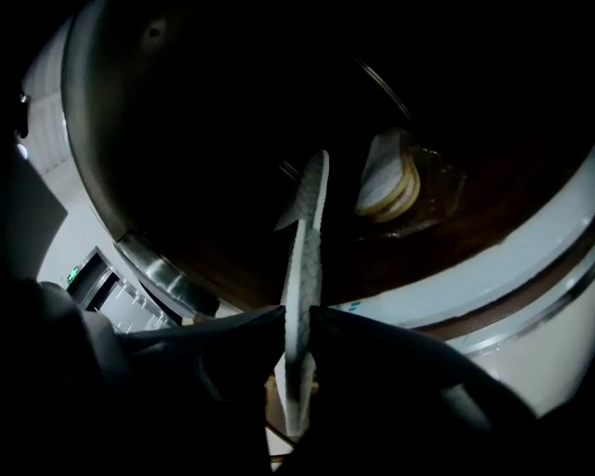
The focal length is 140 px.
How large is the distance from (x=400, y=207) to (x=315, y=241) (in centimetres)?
9.5

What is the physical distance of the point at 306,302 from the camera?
9.9 cm

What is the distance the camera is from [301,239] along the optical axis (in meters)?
0.107

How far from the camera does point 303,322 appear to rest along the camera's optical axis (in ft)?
0.308

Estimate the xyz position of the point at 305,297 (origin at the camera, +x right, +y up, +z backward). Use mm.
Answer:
(5, -45, -99)

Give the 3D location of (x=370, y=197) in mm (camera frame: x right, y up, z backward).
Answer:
(79, 43, -141)

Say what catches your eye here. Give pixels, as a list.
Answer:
- cart shelf [482, 224]
- slipper [307, 231]

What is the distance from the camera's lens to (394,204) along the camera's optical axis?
0.406 ft

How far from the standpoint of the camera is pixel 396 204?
0.123 meters

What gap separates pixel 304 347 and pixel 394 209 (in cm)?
14.7

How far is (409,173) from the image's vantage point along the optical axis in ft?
0.375

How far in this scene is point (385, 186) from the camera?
0.430 ft

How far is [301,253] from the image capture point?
0.103 metres
